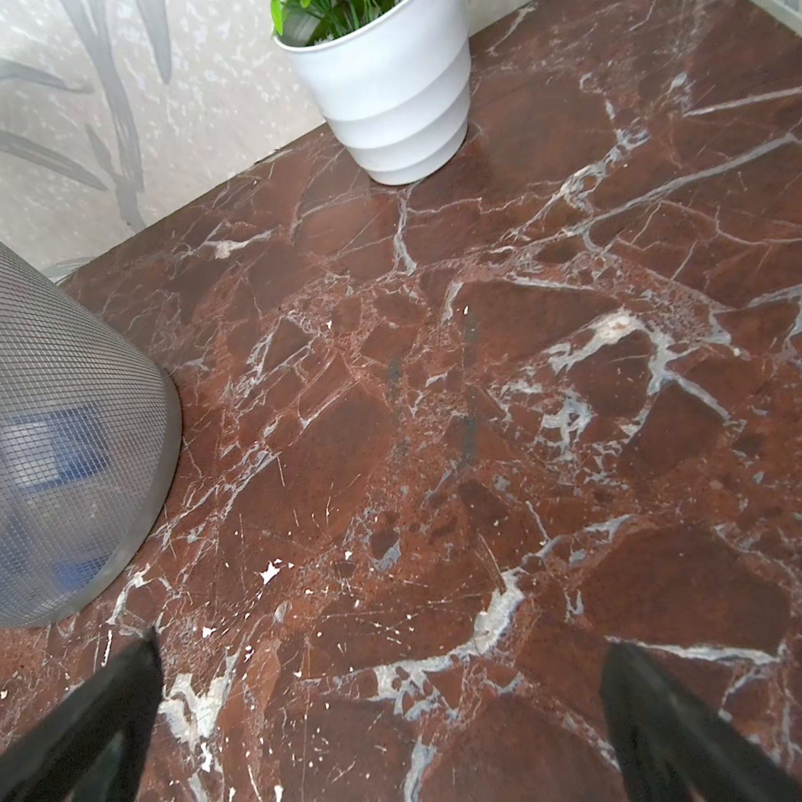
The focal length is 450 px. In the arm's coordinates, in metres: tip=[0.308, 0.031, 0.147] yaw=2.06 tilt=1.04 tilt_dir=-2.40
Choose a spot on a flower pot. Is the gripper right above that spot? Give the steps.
Flower pot: at (385, 79)
Where the gripper would land: (490, 672)
Error right in the picture ≈ -0.006 m
Error up in the picture ≈ 0.302 m
Picture right, in the arm's axes = (cos(yaw), sin(yaw)) = (cos(2.06), sin(2.06)) = (-0.470, 0.883)
Picture up, in the arm's axes = (-sin(yaw), cos(yaw)) = (-0.883, -0.470)
Move = error right · picture right + error up · picture up = -0.006 · (-0.470, 0.883) + 0.302 · (-0.883, -0.470) = (-0.264, -0.147) m
New position = tip + move = (0.308, 0.031) + (-0.264, -0.147) = (0.044, -0.116) m
Distance to move = √((-0.264)² + (-0.147)²) = 0.302 m
Lined up (within 0.02 m)? 0.302 ≥ 0.02, so no
